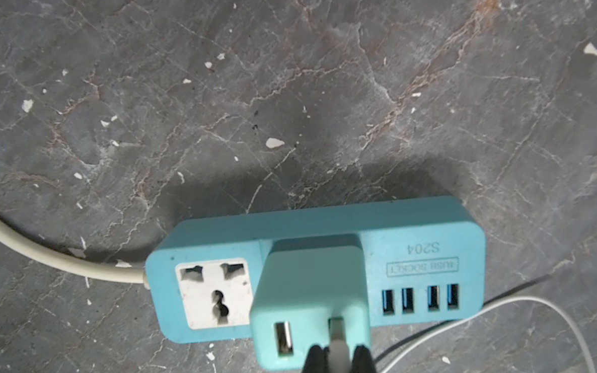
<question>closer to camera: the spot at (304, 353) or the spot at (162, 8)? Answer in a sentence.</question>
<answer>It looks like the spot at (304, 353) is nearer.</answer>
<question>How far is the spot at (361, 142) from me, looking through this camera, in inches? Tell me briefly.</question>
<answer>Roughly 6.7 in.</answer>
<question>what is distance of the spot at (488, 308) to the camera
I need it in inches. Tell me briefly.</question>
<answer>Looks like 7.4 in.</answer>
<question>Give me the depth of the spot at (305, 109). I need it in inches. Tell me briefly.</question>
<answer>6.7 in from the camera.</answer>
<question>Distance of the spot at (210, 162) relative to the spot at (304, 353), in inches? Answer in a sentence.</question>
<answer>I'd say 4.1 in.</answer>
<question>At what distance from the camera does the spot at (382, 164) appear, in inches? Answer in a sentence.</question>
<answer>I'd estimate 6.8 in.</answer>
